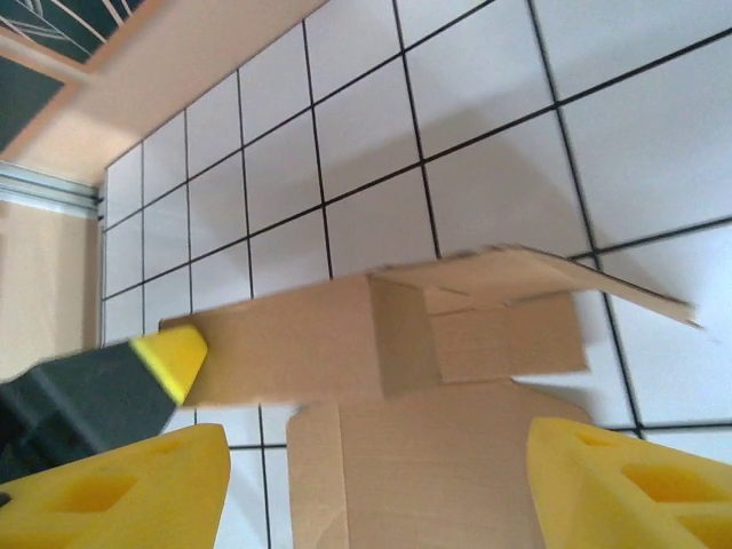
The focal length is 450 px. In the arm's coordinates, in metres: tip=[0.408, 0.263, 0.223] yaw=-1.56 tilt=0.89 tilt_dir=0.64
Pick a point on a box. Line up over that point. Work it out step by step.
Box: at (486, 315)
Going straight down, the gripper lands at: (588, 398)
Offset right in the picture ≈ -0.056 m
Offset up in the picture ≈ 0.055 m
Picture right, in the arm's axes = (cos(yaw), sin(yaw)) = (cos(-1.56), sin(-1.56)) = (0.011, -1.000)
Picture up, in the arm's axes = (-sin(yaw), cos(yaw)) = (1.000, 0.011)
Move = offset right * picture right + offset up * picture up = -0.056 * (0.011, -1.000) + 0.055 * (1.000, 0.011) = (0.054, 0.057) m
Goal = tip + move = (0.408, 0.263) + (0.054, 0.057) = (0.462, 0.320) m
Distance to move = sqrt(0.054^2 + 0.057^2) = 0.079 m
Lined up before moving (within 0.02 m)? 0.079 >= 0.02, so no
